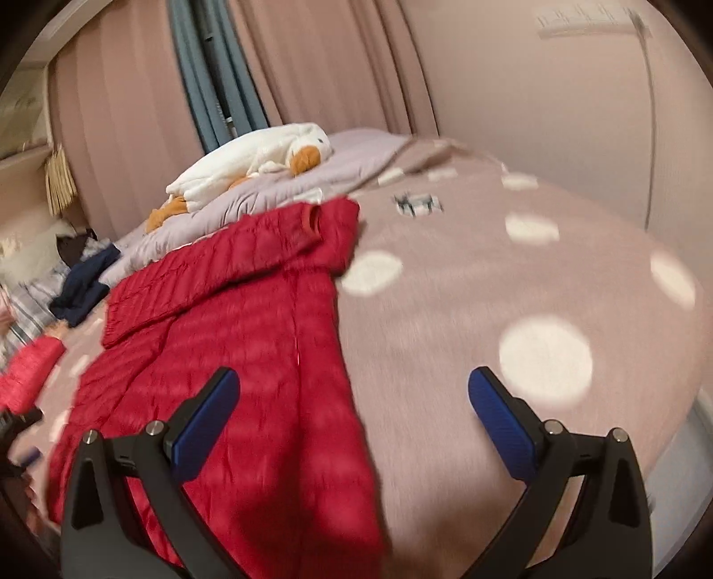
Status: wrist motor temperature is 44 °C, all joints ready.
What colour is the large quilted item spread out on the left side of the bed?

Red

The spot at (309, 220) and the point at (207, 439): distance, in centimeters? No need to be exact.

30 cm

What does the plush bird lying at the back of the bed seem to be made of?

It seems to be made of soft, fluffy fabric.

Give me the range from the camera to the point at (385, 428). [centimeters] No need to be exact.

16 cm

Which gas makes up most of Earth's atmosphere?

Nitrogen

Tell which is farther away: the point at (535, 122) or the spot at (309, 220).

The point at (535, 122)

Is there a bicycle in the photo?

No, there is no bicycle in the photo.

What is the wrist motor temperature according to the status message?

The wrist motor temperature is 44 °C.

